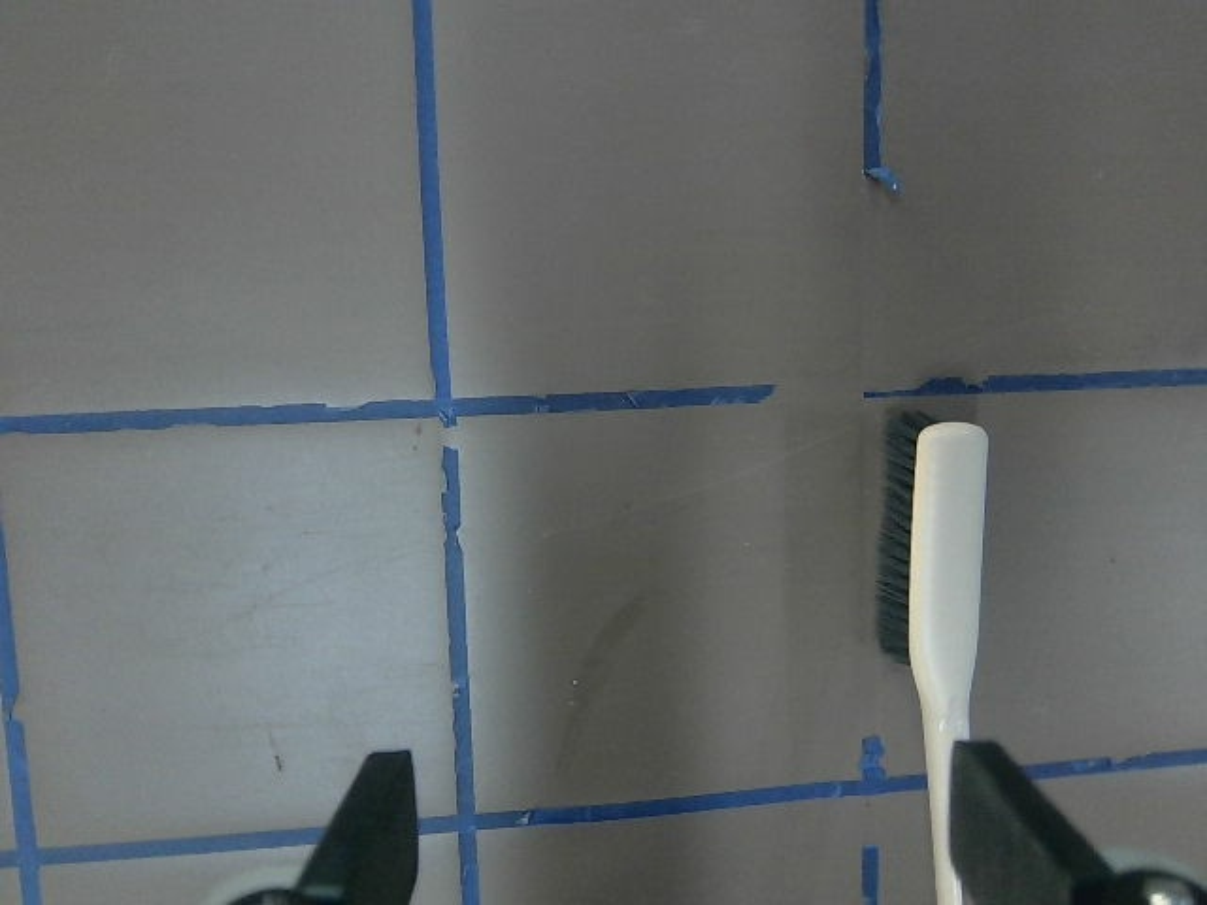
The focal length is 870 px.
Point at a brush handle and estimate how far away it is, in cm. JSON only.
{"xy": [953, 451], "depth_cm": 45.9}
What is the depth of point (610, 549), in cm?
49.7
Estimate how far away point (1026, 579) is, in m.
0.52
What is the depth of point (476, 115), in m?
0.47
